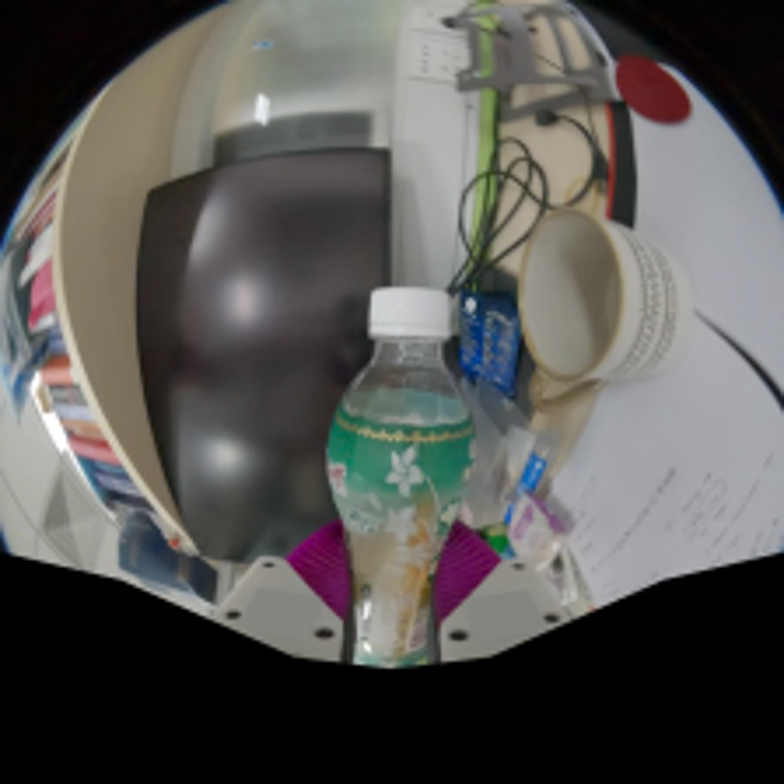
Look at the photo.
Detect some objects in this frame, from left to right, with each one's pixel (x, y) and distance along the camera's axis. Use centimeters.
- black monitor: [257, 278], 28.5 cm
- black cable: [474, 271], 37.0 cm
- blue packet: [491, 337], 31.5 cm
- white mug: [600, 302], 16.6 cm

